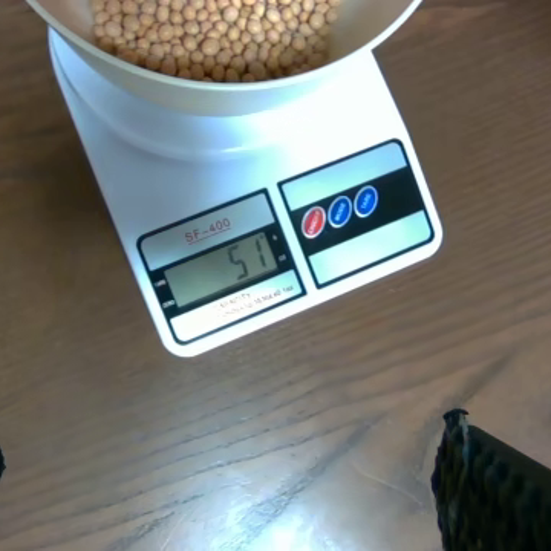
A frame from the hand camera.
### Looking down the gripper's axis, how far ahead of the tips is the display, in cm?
14.9 centimeters forward.

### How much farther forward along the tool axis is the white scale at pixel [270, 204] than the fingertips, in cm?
Approx. 16.4 centimeters.

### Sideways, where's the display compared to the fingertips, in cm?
About 1.0 centimeters to the right.

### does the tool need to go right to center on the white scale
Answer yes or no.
Yes

